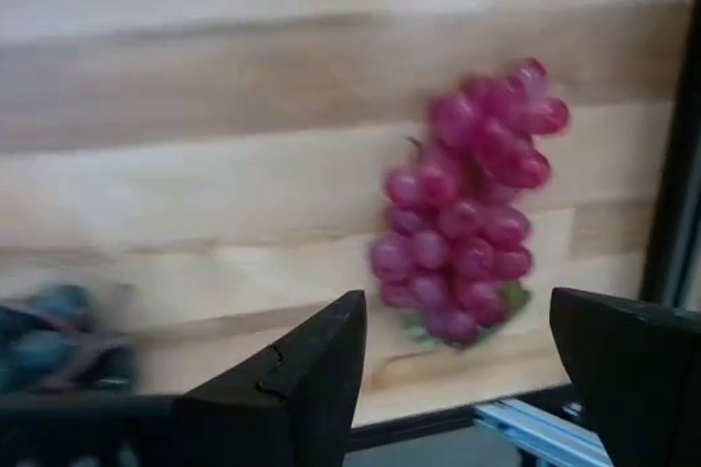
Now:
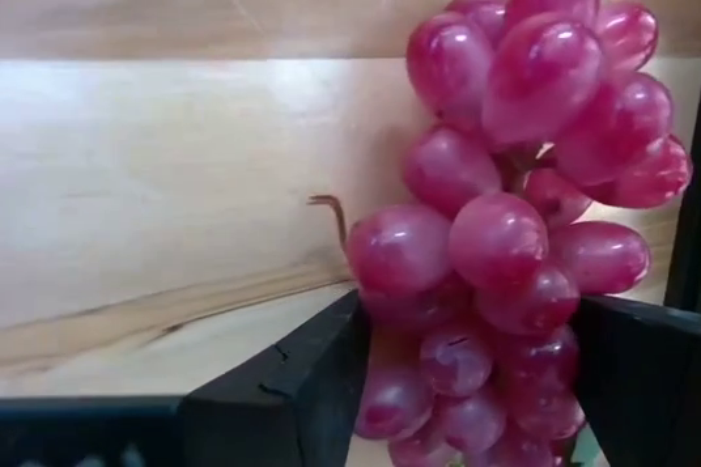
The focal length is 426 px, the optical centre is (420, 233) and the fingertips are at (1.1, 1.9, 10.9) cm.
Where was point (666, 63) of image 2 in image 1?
[638, 107]
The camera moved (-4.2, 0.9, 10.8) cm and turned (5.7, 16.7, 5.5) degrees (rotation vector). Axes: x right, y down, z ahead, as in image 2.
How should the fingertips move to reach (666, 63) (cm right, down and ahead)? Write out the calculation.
Match in image 1: (638, 107)
Lens distortion: small
With the camera's turn undone = (638, 107) rotated by (-5.7, -16.7, -5.5) degrees = (486, 149)
Disparity in x = 486 − 666 = -180 px
Pixels from centre = 486 − 420 = 66 px
Depth = (focal length × move right − pixels from centre × move ahead) ÷ disparity = (426 × (-4.2) − 66 × 10.8) ÷ (-180) = (-1789.2 − 712.8) ÷ (-180) = -2502 ÷ (-180) = 13.9 cm
Right of the camera = (x − centre x) × depth ÷ focal length = (666 − 420) × 13.9 ÷ 426 = 8.0 cm
Down from the camera = (y − centre y) × depth ÷ focal length = (63 − 233) × 13.9 ÷ 426 = -5.5 cm
From the fingertips = (right, down, depth) − fingertips = (8.0, -5.5, 13.9) − (1.1, 1.9, 10.9) = (6.9, -7.4, 3.0) cm
Between the fingers? no
